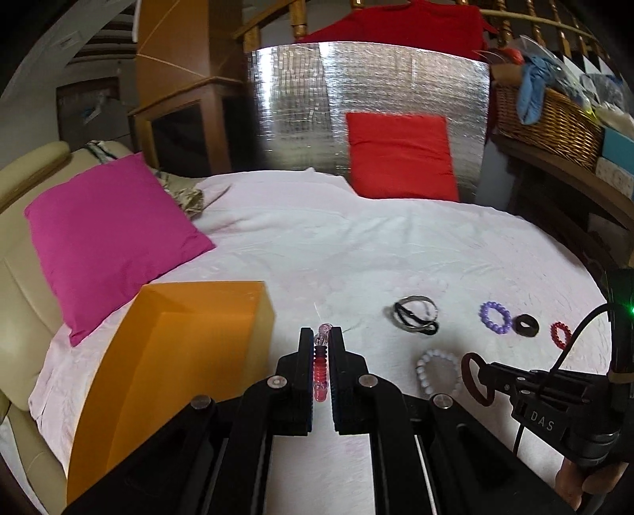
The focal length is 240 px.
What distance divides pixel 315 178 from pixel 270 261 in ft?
1.061

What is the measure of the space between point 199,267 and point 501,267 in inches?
23.56

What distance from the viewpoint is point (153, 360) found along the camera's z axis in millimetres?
262

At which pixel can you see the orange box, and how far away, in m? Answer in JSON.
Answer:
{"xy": [170, 357], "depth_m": 0.267}

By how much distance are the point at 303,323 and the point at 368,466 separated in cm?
19.7

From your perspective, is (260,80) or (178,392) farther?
(260,80)

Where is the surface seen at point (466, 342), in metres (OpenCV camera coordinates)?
(0.193, 0.091, 0.260)

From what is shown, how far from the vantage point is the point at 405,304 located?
32.6 cm

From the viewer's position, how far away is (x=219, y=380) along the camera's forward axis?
242 millimetres

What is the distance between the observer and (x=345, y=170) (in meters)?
0.991

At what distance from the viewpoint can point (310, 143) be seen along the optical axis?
0.932m

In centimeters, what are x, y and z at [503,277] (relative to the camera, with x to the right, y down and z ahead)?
(34.0, 1.0, 34.8)

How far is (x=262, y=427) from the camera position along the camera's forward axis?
53 millimetres

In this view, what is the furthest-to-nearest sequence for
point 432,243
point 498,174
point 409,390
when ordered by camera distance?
point 498,174 > point 432,243 > point 409,390

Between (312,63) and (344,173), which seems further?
(344,173)

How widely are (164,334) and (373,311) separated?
30.2cm

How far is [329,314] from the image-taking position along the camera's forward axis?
325 millimetres

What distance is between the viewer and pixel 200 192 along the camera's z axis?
538 mm
